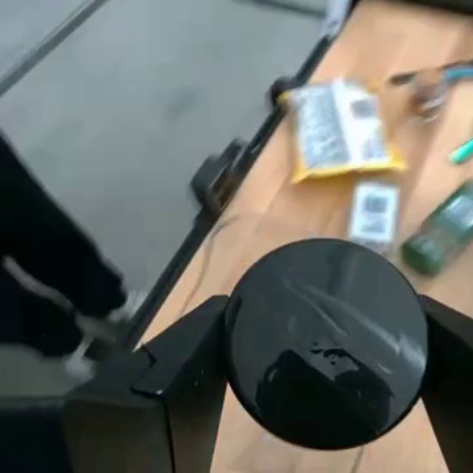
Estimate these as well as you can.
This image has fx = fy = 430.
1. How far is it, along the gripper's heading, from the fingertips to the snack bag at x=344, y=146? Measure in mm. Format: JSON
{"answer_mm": 381}
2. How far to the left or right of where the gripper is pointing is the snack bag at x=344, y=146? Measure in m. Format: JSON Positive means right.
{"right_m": 0.066}
